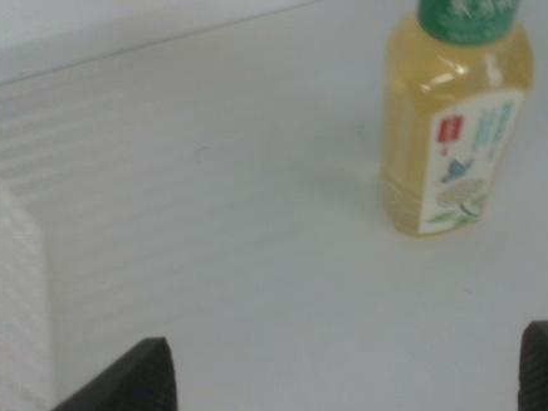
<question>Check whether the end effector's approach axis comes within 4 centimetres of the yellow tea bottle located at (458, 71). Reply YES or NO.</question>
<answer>NO</answer>
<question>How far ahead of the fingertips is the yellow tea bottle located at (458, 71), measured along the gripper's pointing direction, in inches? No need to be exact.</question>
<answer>Roughly 5 inches.</answer>
